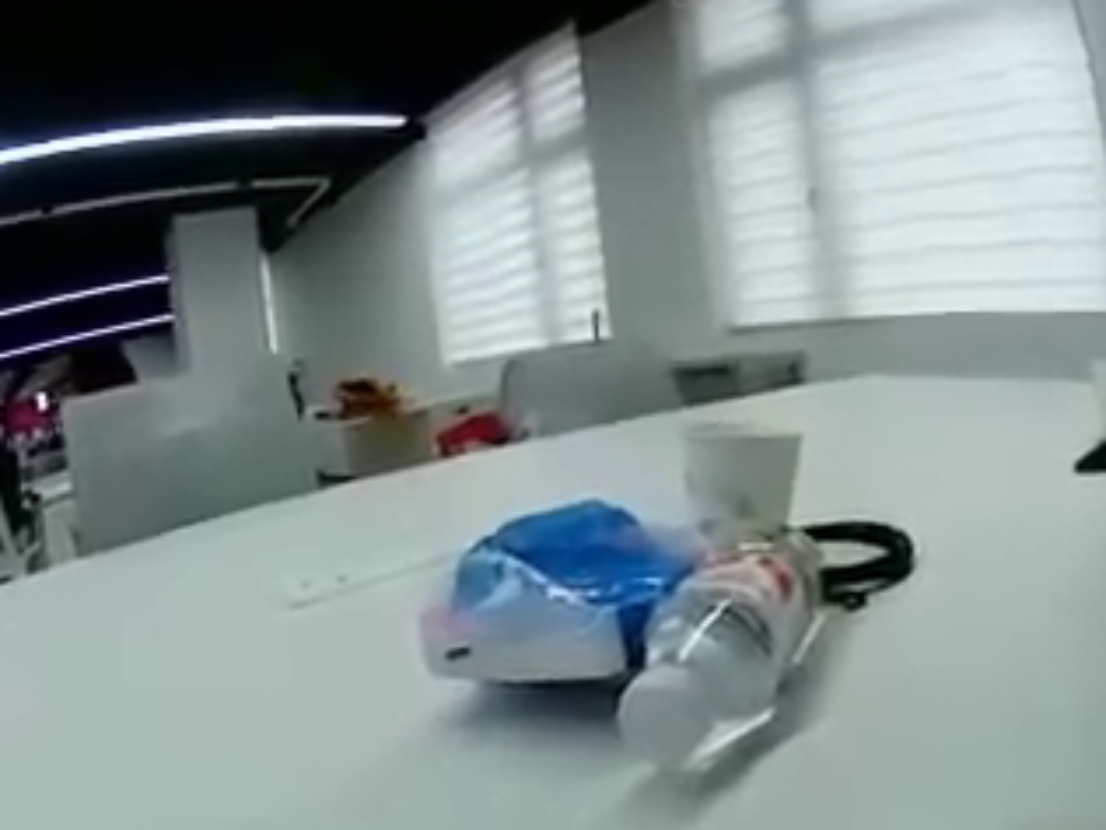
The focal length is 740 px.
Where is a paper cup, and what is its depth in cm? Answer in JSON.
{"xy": [740, 464], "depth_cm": 40.9}
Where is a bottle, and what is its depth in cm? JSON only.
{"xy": [729, 635], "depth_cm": 28.5}
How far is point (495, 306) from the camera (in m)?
4.17
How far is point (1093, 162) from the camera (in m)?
1.90
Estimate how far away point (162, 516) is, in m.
1.02
